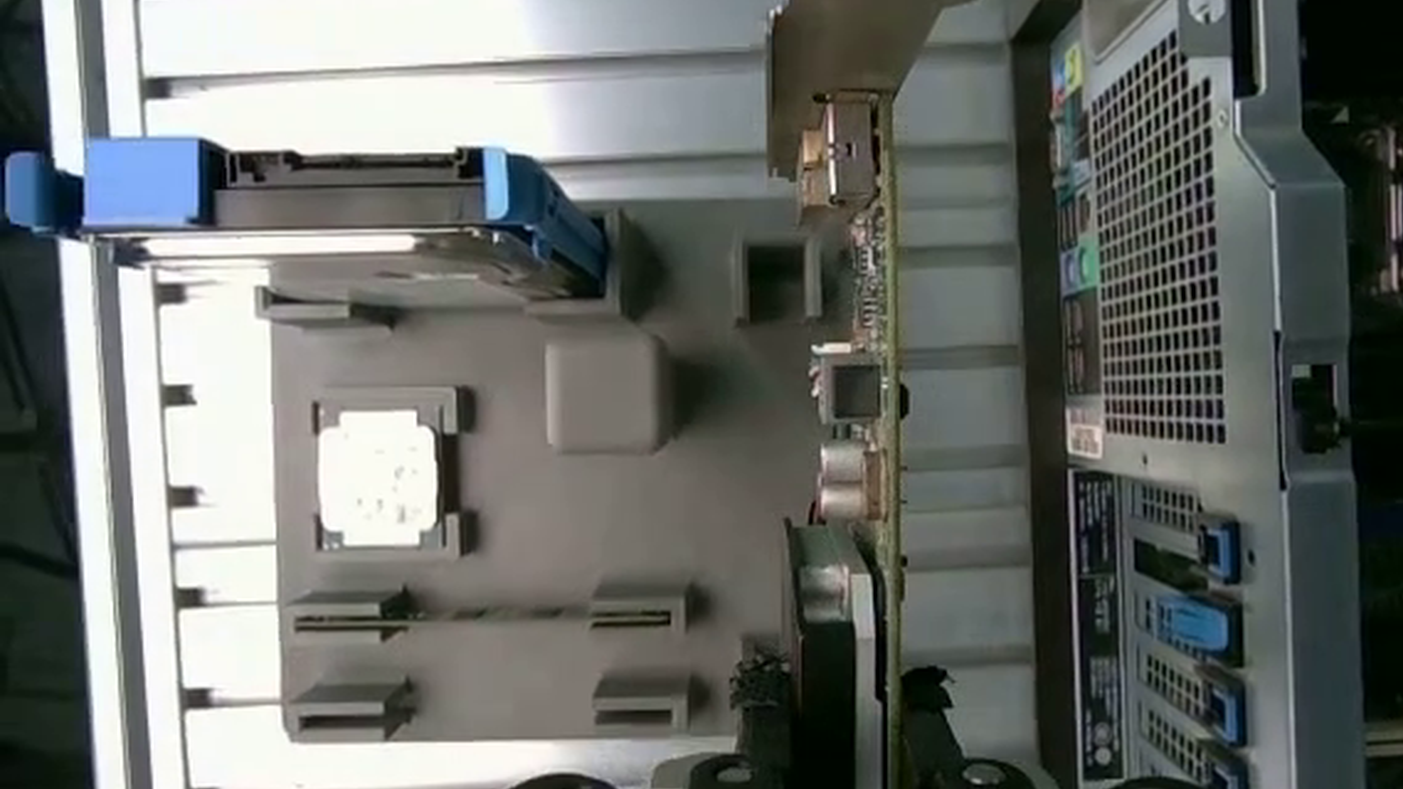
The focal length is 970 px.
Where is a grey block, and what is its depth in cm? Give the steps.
Location: (605, 378)
Edge pixels: (546, 389), (669, 389)
Span in pixels = 669 - 546 = 123 px
Actual span ≈ 3.0 cm
Depth = focal length × actual span / span in pixels = 970 × 3.0 / 123 = 23.7 cm
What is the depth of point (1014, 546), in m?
0.382
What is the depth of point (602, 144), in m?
0.378
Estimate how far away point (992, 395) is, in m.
0.381
